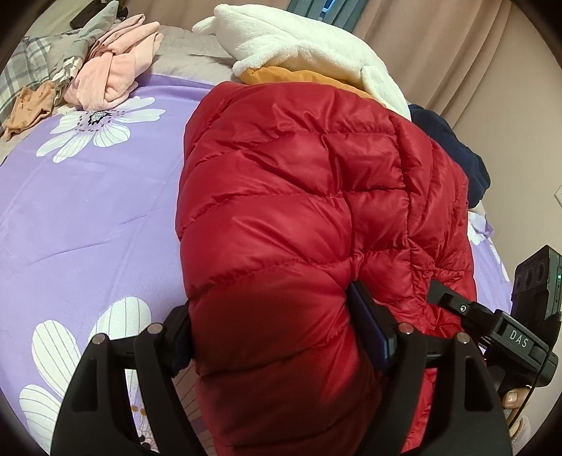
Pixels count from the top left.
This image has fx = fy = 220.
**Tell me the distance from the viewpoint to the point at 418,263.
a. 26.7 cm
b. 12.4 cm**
b. 12.4 cm

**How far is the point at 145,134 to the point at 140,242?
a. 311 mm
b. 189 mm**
b. 189 mm

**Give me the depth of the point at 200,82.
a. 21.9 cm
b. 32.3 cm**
b. 32.3 cm

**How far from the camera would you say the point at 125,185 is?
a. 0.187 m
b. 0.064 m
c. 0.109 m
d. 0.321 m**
a. 0.187 m

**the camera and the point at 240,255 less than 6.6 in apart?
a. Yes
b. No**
a. Yes

